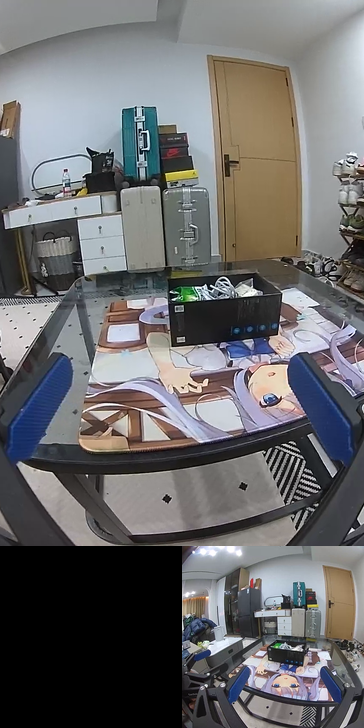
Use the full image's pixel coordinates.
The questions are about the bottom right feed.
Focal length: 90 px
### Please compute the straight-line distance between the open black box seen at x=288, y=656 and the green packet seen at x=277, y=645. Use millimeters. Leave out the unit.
86

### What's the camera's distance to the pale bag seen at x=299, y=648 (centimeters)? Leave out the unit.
38.5

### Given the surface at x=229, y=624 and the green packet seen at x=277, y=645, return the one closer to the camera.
green packet seen at x=277, y=645

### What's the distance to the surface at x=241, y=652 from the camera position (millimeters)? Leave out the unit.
552

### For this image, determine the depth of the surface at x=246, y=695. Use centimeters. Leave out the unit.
62.6

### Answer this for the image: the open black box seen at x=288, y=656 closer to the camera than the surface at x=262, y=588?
yes

